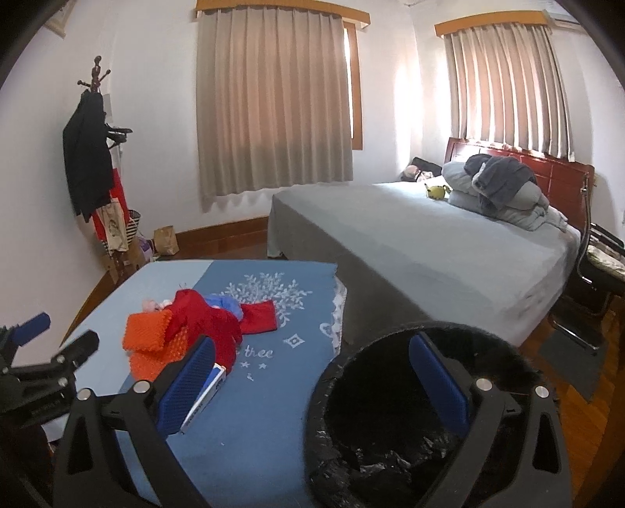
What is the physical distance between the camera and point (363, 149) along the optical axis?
245.7cm

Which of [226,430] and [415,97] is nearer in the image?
[226,430]

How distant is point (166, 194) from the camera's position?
185.8 cm

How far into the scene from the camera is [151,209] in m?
1.85

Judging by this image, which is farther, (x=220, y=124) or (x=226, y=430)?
(x=220, y=124)

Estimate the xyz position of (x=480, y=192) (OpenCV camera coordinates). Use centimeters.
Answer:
(99.9, -44.1, 113.9)

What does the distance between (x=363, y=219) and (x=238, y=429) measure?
983 millimetres

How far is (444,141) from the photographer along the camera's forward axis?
232.0cm

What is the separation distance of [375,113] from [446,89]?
3.248ft

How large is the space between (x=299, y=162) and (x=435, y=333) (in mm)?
2156

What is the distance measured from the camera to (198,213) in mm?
2073

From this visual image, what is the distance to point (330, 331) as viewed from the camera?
1.289 feet

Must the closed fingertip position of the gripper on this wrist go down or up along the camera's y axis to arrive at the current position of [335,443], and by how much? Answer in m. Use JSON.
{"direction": "down", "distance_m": 0.146}

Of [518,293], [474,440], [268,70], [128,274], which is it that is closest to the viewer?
[474,440]

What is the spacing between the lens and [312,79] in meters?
1.81

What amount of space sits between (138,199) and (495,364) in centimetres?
255.1

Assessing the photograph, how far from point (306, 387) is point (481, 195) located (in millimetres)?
1460

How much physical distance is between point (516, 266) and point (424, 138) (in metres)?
2.76

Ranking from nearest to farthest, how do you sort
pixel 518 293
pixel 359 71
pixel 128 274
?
pixel 518 293, pixel 128 274, pixel 359 71

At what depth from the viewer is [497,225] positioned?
1.01 meters

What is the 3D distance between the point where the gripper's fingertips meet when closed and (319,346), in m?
0.24

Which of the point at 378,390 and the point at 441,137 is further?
the point at 441,137

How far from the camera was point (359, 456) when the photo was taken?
311 mm

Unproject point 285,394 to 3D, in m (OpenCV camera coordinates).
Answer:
(-0.036, 0.163, 0.273)

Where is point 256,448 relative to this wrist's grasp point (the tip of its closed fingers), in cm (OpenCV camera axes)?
(-6.4, 16.3, 7.4)

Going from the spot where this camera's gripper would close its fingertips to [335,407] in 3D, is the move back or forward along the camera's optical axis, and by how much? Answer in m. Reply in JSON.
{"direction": "forward", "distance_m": 0.127}

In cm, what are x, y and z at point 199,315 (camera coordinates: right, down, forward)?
(-16.0, 6.9, 30.5)
